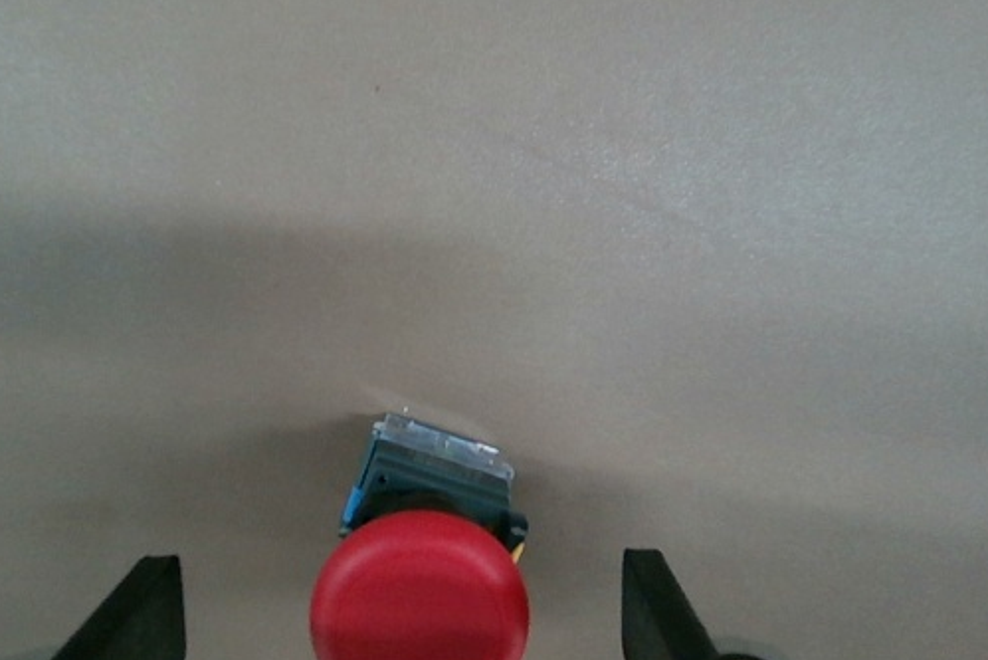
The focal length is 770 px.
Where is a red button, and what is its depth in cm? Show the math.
Pixel: (418, 601)
Endpoints: (311, 618), (527, 618)
Apparent span = 527 - 311 = 216 px
Real span ≈ 3.8 cm
Distance from the camera = focal length × real span / apparent span = 770 × 3.8 / 216 = 13.5 cm
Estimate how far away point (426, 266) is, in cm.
20.1
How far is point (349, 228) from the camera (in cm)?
20.0
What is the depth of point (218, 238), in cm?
19.9
